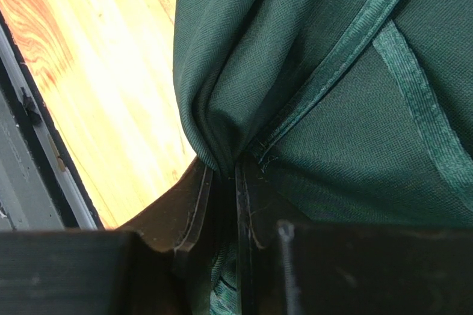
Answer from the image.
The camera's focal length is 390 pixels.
the green cloth seen at x=438, y=110 separation from fingertips: 76mm
